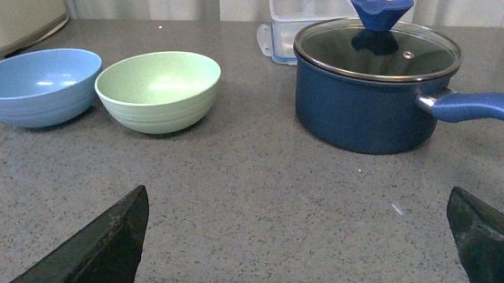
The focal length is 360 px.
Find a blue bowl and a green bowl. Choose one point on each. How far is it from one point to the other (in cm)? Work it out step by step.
Blue bowl: pixel (35, 101), depth ≈ 35.8 cm
Green bowl: pixel (155, 92), depth ≈ 44.9 cm
Gap in the image plane ≈ 9.4 cm
Depth gap = 44.9 − 35.8 = 9.1 cm
Straight-line distance = √(gap in the image plane² + depth gap²) = √(9.4² + 9.1²) = 13.1 cm
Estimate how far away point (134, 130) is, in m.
0.400
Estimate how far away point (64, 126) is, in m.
0.408
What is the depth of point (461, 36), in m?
0.666
